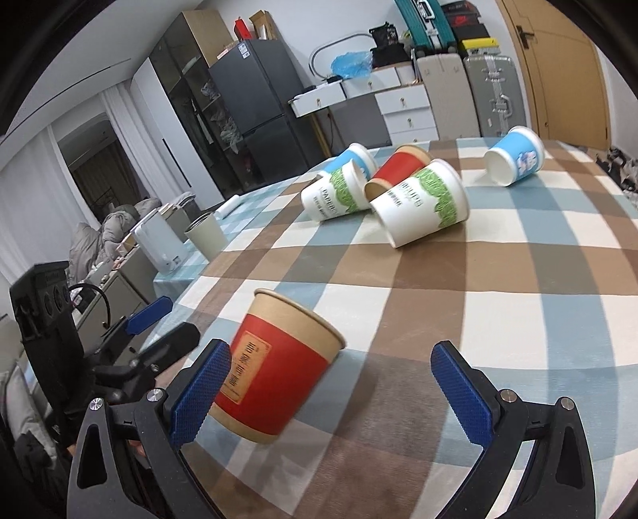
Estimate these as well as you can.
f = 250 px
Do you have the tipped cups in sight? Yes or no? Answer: Yes
